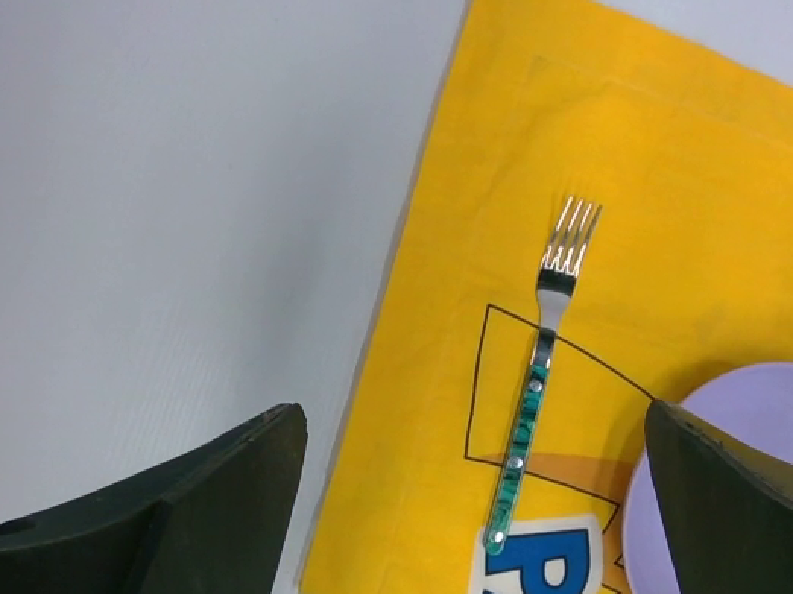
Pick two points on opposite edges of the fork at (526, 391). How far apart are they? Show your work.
Physical span: about 21.5 cm
Edge pixels: (483, 542), (581, 199)
Span in pixels = sqrt((581 - 483)^2 + (542 - 199)^2) = 357 px
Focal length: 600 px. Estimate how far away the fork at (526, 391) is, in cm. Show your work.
Depth = focal length * physical span / span in pixels = 600 * 21.5 / 357 = 36.1 cm
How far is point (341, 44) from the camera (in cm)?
33.4
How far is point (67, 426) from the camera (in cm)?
31.4
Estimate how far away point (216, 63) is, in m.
0.323
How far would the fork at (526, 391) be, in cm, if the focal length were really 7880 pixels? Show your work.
Depth = focal length * physical span / span in pixels = 7880 * 21.5 / 357 = 474.6 cm
